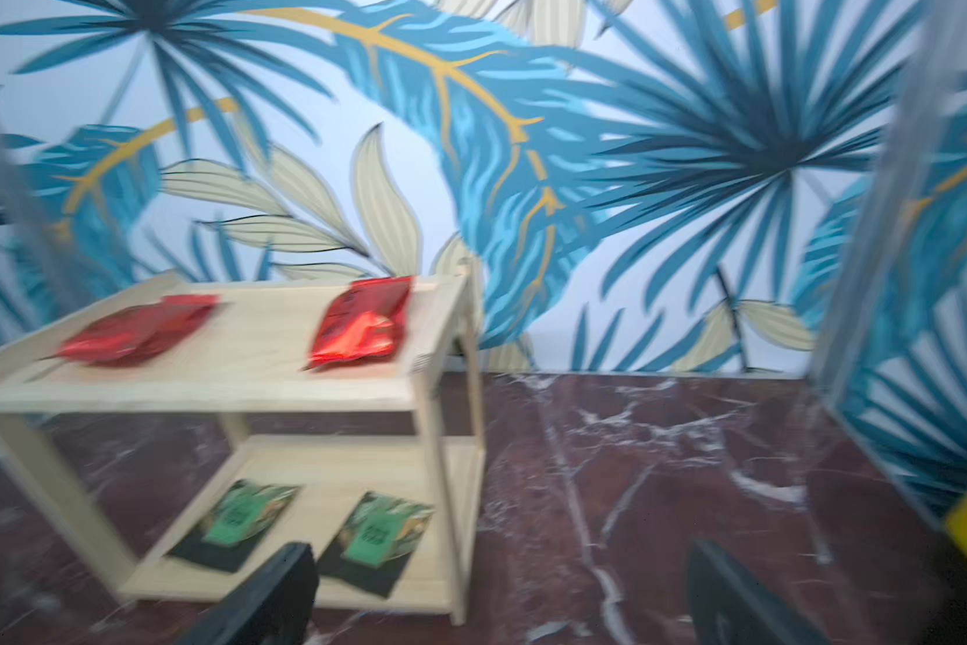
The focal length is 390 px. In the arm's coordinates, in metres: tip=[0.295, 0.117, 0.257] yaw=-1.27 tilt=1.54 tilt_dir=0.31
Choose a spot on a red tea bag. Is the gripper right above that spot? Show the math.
Red tea bag: at (132, 334)
Where the gripper would land: below the image
Gap right in the image ≈ -0.265 m
Gap up in the image ≈ 0.183 m
Image right, in the arm's axes = (cos(yaw), sin(yaw)) = (cos(-1.27), sin(-1.27)) = (0.296, -0.955)
Image up, in the arm's axes = (-sin(yaw), cos(yaw)) = (0.955, 0.296)
Move = gap right × image right + gap up × image up = -0.265 × (0.296, -0.955) + 0.183 × (0.955, 0.296) = (0.096, 0.307) m
New position = tip + move = (0.295, 0.117) + (0.096, 0.307) = (0.391, 0.424) m
Length of the move = √(0.096² + 0.307²) = 0.322 m
Lined up (within 0.02 m)? 0.322 ≥ 0.02, so no
